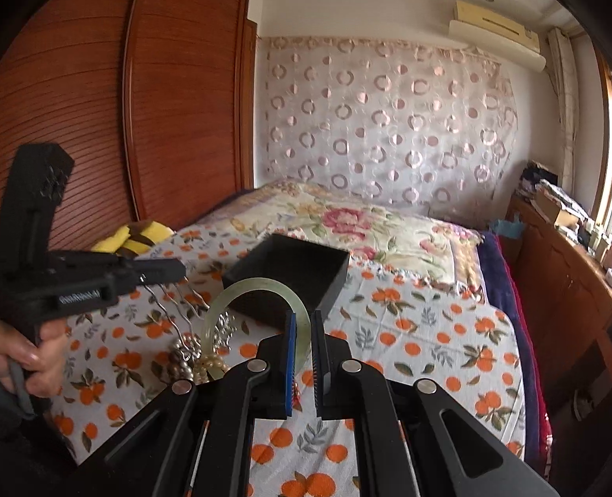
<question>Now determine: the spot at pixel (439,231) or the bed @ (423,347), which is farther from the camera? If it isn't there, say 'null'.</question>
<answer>the spot at pixel (439,231)</answer>
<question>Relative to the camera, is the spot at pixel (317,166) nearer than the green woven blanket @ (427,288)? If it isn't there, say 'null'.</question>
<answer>null</answer>
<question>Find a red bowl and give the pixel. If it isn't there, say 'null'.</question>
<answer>null</answer>
